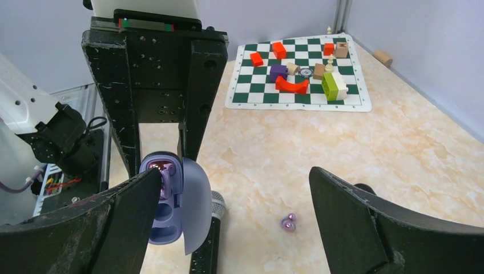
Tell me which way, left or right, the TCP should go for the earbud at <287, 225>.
right

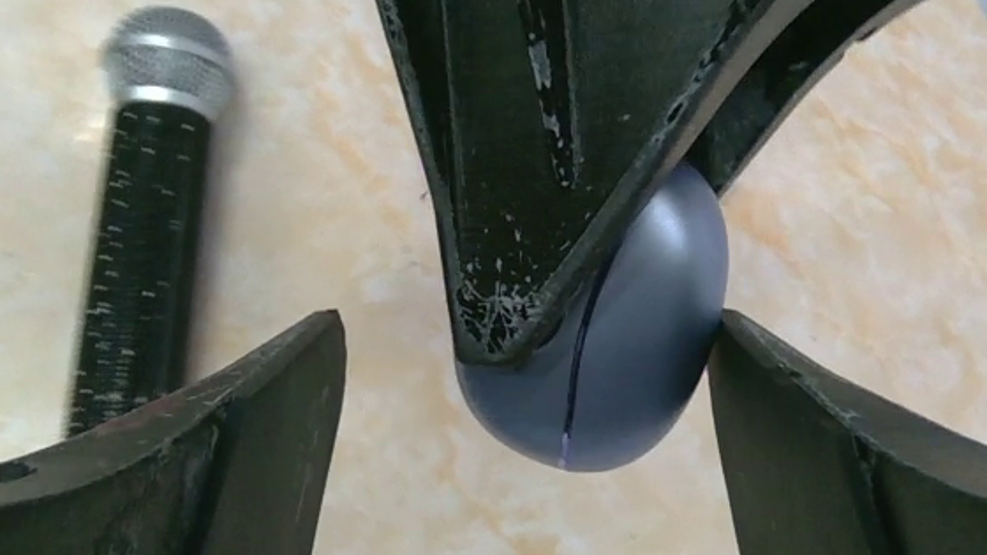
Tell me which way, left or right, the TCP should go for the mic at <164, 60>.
left

